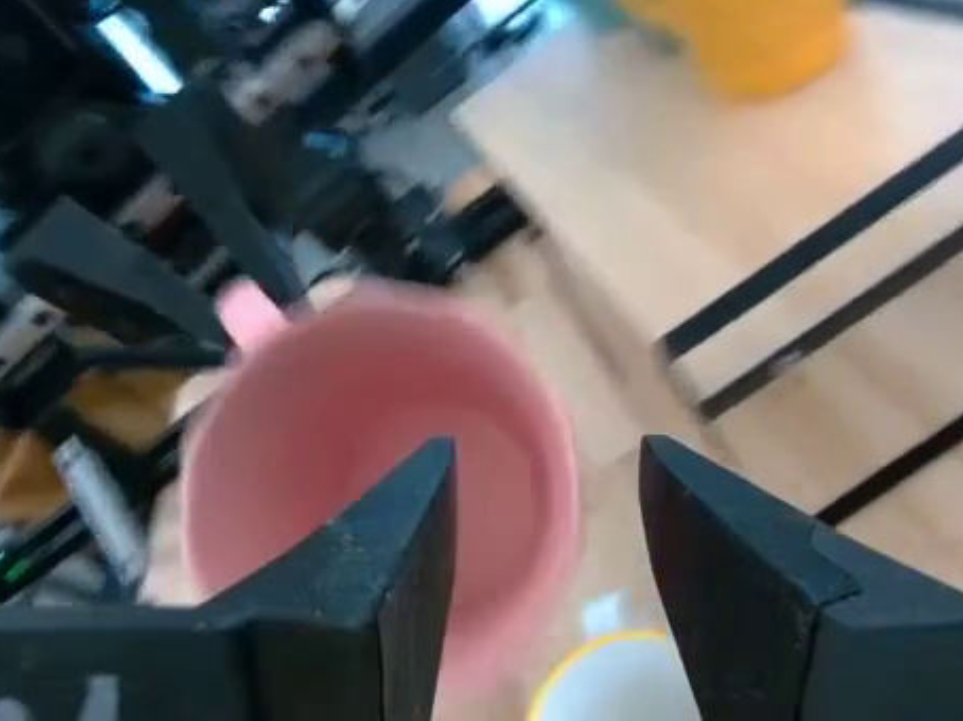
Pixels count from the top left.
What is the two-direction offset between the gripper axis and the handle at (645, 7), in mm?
It's 71 millimeters right and 96 millimeters up.
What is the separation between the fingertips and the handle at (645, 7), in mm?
About 332 millimeters.
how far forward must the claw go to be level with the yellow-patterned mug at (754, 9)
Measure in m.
Still 0.247 meters.
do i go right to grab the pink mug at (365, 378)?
no
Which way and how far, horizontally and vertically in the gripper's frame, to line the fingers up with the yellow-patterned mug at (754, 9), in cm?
Go 10.8 centimeters right and 8.9 centimeters up.
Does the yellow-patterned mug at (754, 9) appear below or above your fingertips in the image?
In the image, the yellow-patterned mug at (754, 9) is above the fingertips.
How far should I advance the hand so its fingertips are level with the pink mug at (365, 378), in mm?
67 millimeters forward.
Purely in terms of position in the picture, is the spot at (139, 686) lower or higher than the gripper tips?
In the picture, the spot at (139, 686) appears lower than the gripper tips.
